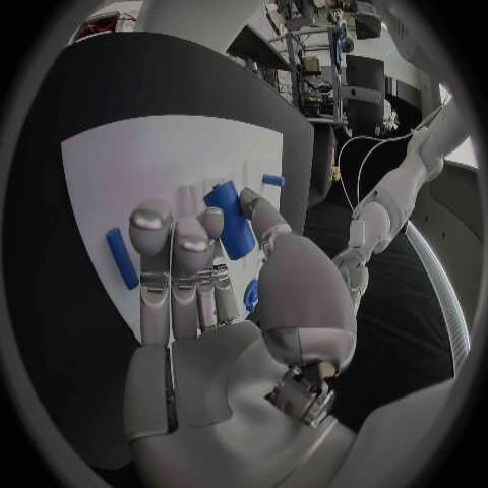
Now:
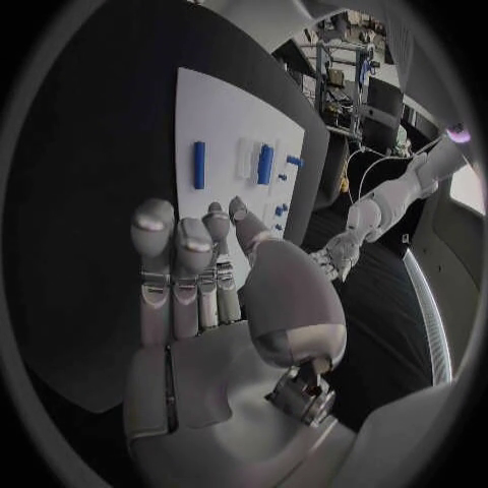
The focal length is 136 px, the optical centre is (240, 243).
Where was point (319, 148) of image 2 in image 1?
[305, 148]
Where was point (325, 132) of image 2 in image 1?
[309, 127]
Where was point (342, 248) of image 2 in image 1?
[346, 272]
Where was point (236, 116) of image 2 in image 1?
[168, 159]
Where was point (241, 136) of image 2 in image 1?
[184, 184]
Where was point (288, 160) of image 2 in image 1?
[266, 181]
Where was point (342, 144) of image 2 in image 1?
[327, 133]
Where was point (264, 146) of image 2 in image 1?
[222, 186]
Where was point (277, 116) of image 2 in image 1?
[239, 130]
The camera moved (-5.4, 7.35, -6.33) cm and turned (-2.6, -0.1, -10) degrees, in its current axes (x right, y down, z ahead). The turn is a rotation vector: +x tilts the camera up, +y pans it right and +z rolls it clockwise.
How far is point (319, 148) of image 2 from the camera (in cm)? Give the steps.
In image 1: (305, 148)
Lens distortion: too large to triangulate
Estimated depth ≈ 49.8 cm
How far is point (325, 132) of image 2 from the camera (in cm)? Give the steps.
In image 1: (309, 127)
Lens distortion: too large to triangulate
Estimated depth ≈ 49.8 cm
